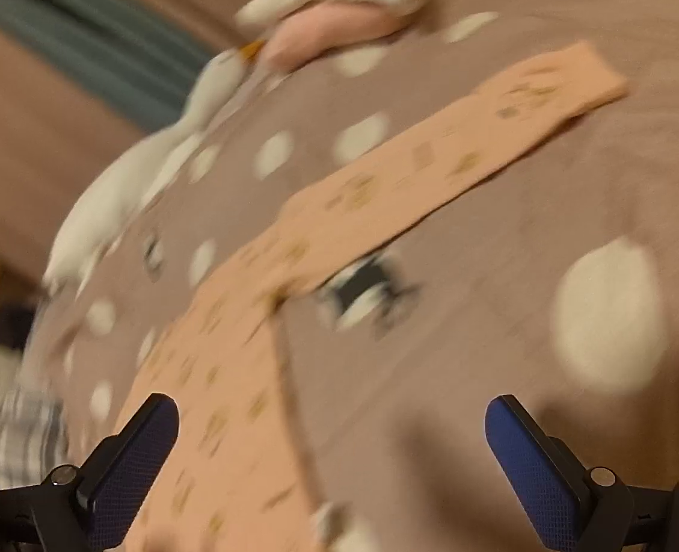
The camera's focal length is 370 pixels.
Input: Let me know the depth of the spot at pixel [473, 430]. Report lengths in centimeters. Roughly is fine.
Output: 15
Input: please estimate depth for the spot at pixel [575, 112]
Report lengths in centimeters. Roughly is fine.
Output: 18
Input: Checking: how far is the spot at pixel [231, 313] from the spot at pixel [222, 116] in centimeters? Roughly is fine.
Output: 48
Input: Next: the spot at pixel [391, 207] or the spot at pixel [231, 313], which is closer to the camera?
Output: spot at pixel [391, 207]
